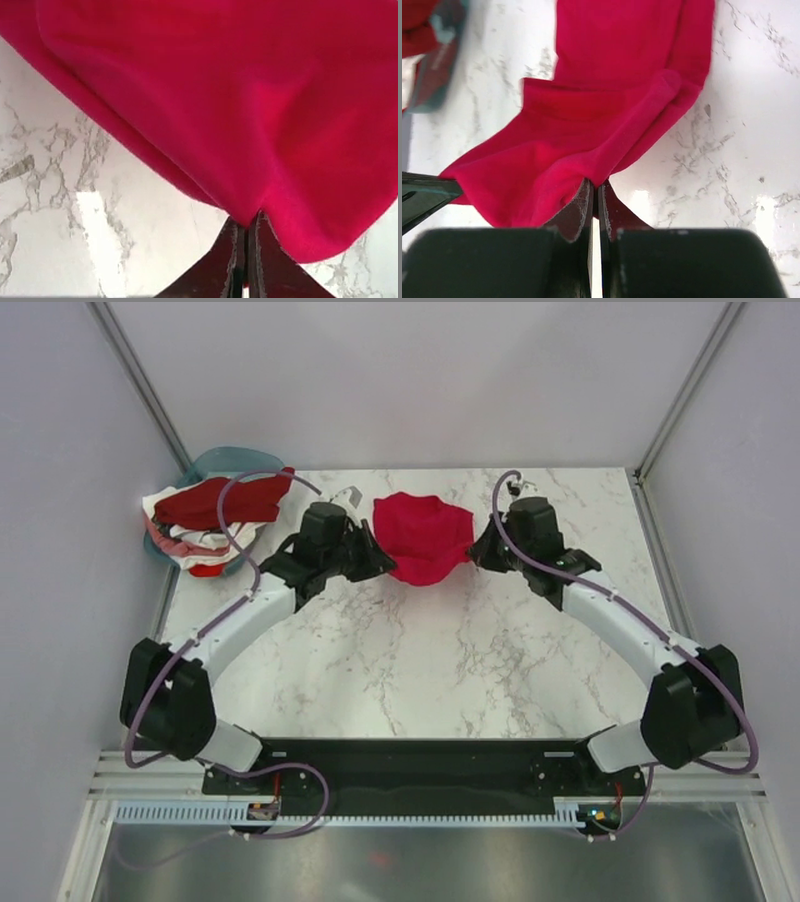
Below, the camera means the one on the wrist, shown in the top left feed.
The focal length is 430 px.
Between the spot at pixel <108, 45> and the spot at pixel <386, 223>, the one that lies farther from the camera is the spot at pixel <386, 223>.
Comparing the spot at pixel <227, 5> and the spot at pixel <223, 296>, the smaller distance from the camera belongs to the spot at pixel <223, 296>.
A straight line from the spot at pixel <386, 223> to the spot at pixel <185, 22> would be 0.343 metres long.
The depth of the spot at pixel <375, 227> is 0.458 metres.
Taking depth into account, the spot at pixel <202, 135> and the spot at pixel <375, 227> are 0.358 metres apart.
Looking through the camera, the spot at pixel <202, 135> is about 0.174 metres away.
